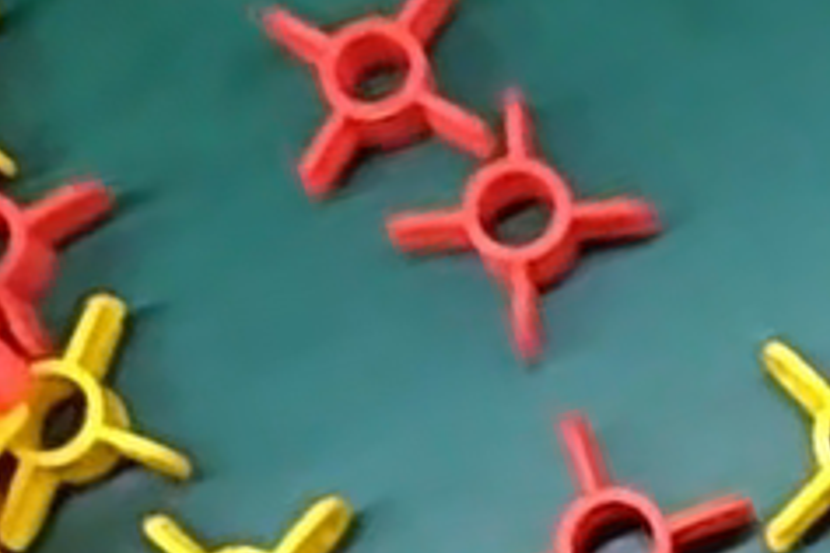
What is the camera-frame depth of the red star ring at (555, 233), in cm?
50.3
